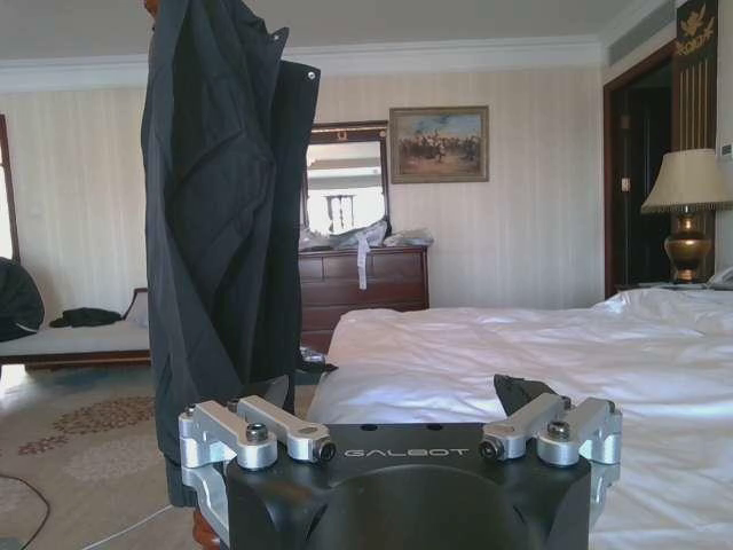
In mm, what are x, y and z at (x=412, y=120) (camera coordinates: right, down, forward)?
(363, -1327, 3730)

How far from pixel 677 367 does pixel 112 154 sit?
4.13 m

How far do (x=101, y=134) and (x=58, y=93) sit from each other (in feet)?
1.55

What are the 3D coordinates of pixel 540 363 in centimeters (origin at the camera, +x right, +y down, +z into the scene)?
(38.6, 18.7, 101.5)

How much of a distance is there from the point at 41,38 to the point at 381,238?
2892mm

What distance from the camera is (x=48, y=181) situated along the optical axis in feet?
12.26

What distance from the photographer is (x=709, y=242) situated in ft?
8.11

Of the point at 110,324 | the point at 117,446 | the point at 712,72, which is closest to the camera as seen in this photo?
the point at 117,446

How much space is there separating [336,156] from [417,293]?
133.0 cm

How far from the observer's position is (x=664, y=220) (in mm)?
3569

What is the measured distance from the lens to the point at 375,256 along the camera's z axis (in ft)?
10.90

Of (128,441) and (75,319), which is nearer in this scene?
(128,441)

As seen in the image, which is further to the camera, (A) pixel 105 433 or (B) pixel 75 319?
(B) pixel 75 319

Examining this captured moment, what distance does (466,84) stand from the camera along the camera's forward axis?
372.9 cm

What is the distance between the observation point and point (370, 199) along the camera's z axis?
3736 mm

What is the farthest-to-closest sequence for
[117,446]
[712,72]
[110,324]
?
1. [110,324]
2. [712,72]
3. [117,446]

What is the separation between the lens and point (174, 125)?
44.9 cm

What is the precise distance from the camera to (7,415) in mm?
2690

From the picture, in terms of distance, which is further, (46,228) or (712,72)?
(46,228)

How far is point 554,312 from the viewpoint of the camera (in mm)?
1791

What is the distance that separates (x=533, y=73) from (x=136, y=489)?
3945 mm

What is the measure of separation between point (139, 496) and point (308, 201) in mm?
2531

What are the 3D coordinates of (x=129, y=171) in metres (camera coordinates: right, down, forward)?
(-1.993, -0.916, 3.737)
